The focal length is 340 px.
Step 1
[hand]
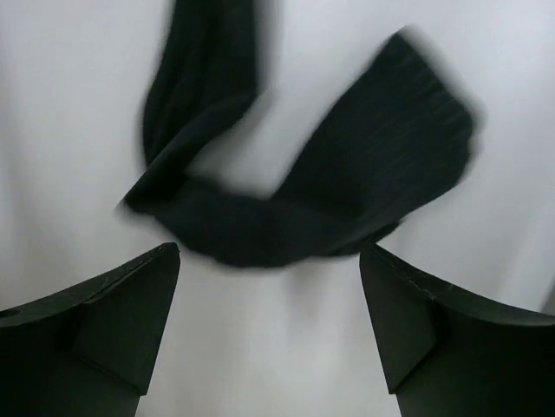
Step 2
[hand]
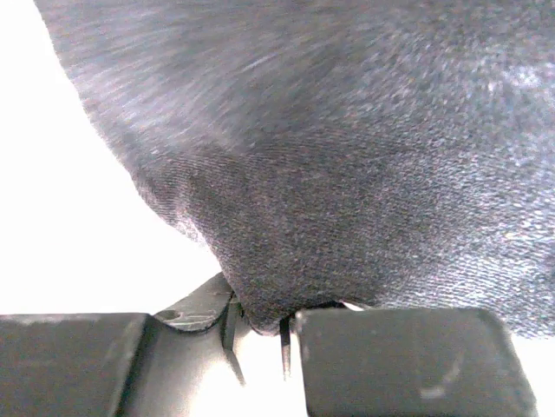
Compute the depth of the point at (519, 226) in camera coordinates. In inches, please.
approximately 3.4 inches
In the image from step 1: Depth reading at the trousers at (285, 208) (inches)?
approximately 9.3 inches
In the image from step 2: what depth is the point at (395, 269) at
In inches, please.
approximately 3.5 inches
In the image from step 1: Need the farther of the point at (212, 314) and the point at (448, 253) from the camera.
the point at (212, 314)
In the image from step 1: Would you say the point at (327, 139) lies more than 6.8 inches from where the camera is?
yes
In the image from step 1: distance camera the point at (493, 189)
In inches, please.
approximately 8.4 inches
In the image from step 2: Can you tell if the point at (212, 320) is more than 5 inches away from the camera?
no
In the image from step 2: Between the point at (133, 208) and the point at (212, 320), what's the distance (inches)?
approximately 9.8 inches
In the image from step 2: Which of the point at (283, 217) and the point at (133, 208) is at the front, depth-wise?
the point at (283, 217)
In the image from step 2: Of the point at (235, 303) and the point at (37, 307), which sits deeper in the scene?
the point at (37, 307)
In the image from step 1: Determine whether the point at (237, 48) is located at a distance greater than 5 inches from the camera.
yes
